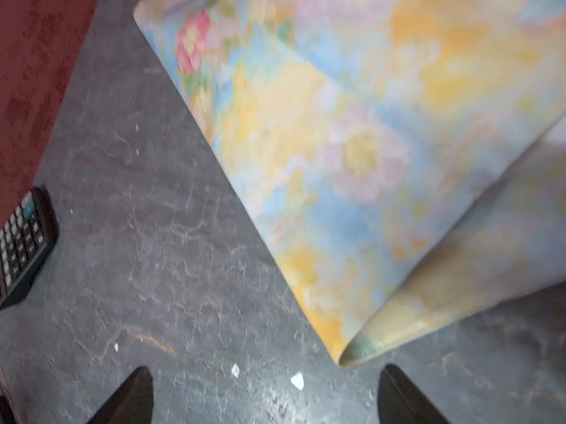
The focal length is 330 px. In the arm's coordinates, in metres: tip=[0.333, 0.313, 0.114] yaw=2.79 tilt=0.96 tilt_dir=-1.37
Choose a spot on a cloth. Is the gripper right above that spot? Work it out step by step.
Cloth: pixel (377, 56)
Where the gripper would land: (367, 357)
Error right in the picture ≈ 0.026 m
Error up in the picture ≈ 0.142 m
Picture right, in the arm's axes = (cos(yaw), sin(yaw)) = (cos(2.79), sin(2.79)) = (-0.939, 0.344)
Picture up, in the arm's axes = (-sin(yaw), cos(yaw)) = (-0.344, -0.939)
Move = error right × picture right + error up × picture up = 0.026 × (-0.939, 0.344) + 0.142 × (-0.344, -0.939) = (-0.073, -0.124) m
New position = tip + move = (0.333, 0.313) + (-0.073, -0.124) = (0.260, 0.189) m
Distance to move = √((-0.073)² + (-0.124)²) = 0.144 m
Lined up (within 0.02 m)? 0.144 ≥ 0.02, so no
